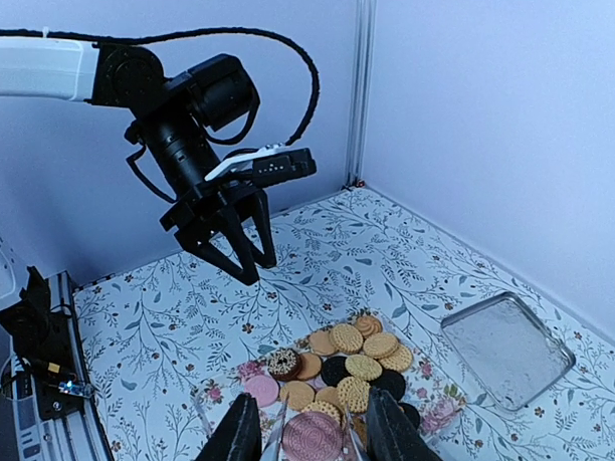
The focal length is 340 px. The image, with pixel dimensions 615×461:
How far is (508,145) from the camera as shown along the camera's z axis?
539 mm

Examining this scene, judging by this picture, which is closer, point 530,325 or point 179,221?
point 179,221

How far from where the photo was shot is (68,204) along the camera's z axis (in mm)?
514

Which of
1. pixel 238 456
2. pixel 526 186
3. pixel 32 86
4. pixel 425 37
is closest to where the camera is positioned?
pixel 238 456

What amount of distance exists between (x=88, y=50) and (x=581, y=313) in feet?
2.670

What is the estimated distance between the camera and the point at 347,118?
81.3cm

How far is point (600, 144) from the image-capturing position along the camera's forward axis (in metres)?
0.395

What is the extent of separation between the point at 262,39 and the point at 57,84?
1.476 feet

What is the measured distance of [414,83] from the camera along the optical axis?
66.2cm

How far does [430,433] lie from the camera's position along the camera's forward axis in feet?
1.111

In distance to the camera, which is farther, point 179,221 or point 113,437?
point 113,437

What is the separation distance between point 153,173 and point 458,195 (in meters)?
0.611

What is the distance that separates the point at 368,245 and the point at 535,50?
0.479 m

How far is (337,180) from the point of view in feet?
2.952

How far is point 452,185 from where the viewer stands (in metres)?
0.672

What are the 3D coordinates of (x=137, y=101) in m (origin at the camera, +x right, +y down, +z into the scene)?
(-0.155, -0.117, 0.271)

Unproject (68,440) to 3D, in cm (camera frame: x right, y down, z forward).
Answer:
(-30.2, 26.4, 30.2)

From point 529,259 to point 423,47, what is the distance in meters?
0.474

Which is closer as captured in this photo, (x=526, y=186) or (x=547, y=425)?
(x=547, y=425)

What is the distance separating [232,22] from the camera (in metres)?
0.534

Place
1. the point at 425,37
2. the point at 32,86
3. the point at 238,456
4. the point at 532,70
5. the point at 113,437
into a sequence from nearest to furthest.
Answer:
the point at 238,456 → the point at 32,86 → the point at 113,437 → the point at 532,70 → the point at 425,37

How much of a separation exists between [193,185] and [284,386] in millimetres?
262

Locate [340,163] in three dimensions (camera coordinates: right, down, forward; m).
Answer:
(0.085, -0.175, 0.876)
